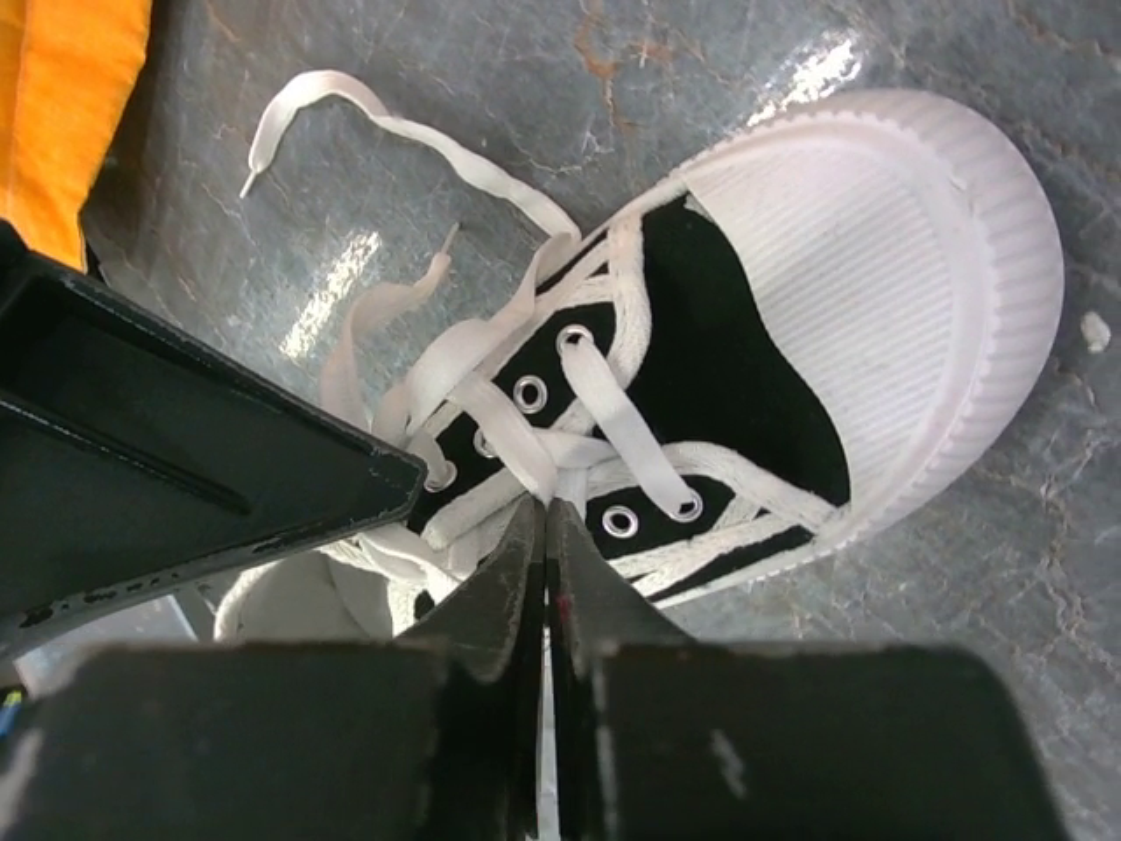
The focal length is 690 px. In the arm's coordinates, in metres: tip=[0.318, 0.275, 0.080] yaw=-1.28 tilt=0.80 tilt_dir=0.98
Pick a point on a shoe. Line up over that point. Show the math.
Shoe: pixel (748, 372)
Where the gripper would land: (580, 498)
Offset right in the image ≈ 0.034 m
Offset up in the image ≈ 0.032 m
Image right, in the arm's axes = (cos(yaw), sin(yaw)) = (cos(-1.28), sin(-1.28)) = (0.287, -0.958)
Image up, in the arm's axes = (-sin(yaw), cos(yaw)) = (0.958, 0.287)
Move = offset right × image right + offset up × image up = 0.034 × (0.287, -0.958) + 0.032 × (0.958, 0.287) = (0.040, -0.023) m
New position = tip + move = (0.318, 0.275) + (0.040, -0.023) = (0.358, 0.252) m
Length of the move = √(0.040² + (-0.023)²) = 0.046 m
Lined up to begin with (within 0.02 m)? 0.046 ≥ 0.02, so no
